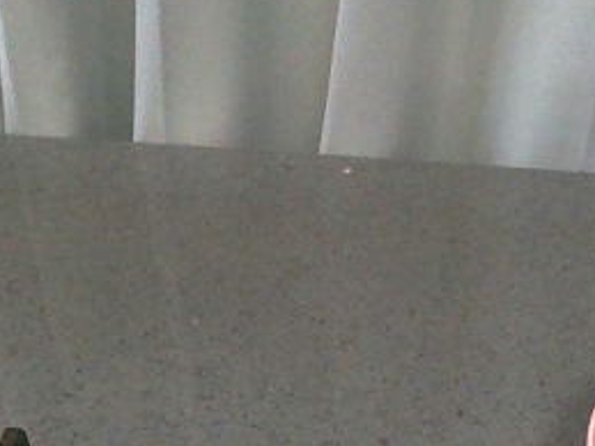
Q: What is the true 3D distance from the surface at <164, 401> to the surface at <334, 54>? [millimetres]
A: About 328 millimetres, straight-line.
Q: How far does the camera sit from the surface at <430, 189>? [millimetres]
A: It's roughly 707 millimetres from the lens.
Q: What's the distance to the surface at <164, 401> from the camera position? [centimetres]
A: About 47.8 centimetres from the camera.
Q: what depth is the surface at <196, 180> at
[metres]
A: 0.720 metres or so.
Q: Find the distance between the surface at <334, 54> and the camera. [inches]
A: 27.6 inches, roughly.
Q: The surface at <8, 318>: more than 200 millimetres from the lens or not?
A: Yep
